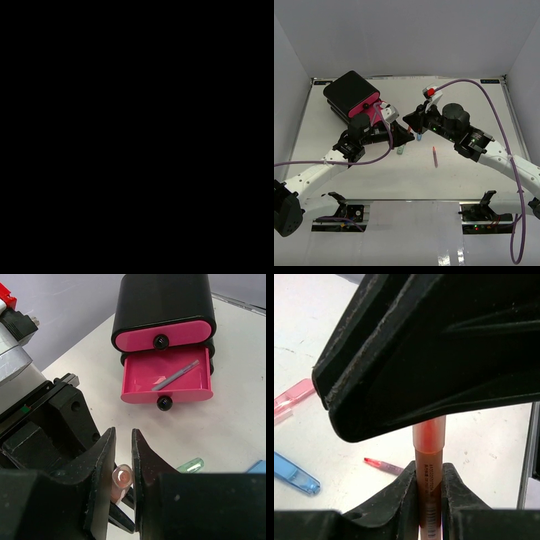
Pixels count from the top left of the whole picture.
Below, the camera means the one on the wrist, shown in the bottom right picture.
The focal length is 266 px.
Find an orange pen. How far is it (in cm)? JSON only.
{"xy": [428, 442], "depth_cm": 10.0}
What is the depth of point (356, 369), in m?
0.06
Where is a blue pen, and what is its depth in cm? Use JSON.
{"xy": [283, 468], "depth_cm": 34.9}
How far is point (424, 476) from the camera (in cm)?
11.1
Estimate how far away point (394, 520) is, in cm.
7.2
